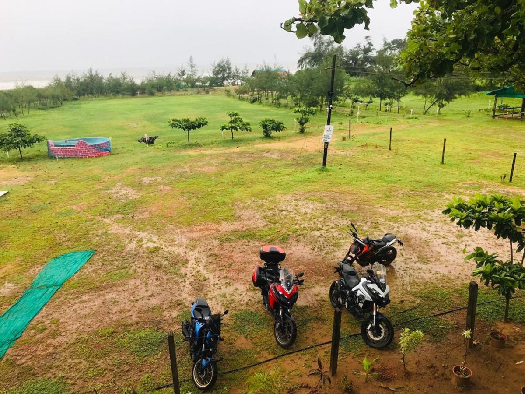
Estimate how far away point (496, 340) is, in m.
4.371
